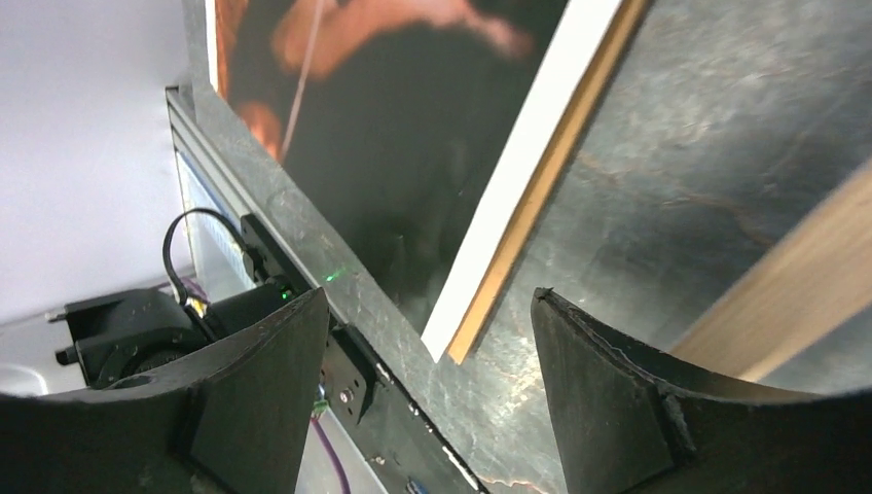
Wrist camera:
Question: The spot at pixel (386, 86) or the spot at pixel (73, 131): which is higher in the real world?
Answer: The spot at pixel (73, 131).

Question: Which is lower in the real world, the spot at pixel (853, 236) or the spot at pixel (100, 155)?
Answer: The spot at pixel (853, 236).

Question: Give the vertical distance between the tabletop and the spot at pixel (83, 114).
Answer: 7.8 cm.

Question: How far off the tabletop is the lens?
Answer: 13.2 cm.

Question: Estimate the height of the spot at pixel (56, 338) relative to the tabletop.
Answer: 15.3 cm.

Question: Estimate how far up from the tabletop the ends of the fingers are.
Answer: 4.7 cm.

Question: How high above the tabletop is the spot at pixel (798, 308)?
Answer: 1.6 cm.

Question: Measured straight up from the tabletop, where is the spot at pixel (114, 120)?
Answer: 5.3 cm.

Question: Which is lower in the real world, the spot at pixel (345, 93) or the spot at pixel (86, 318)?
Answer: The spot at pixel (345, 93).

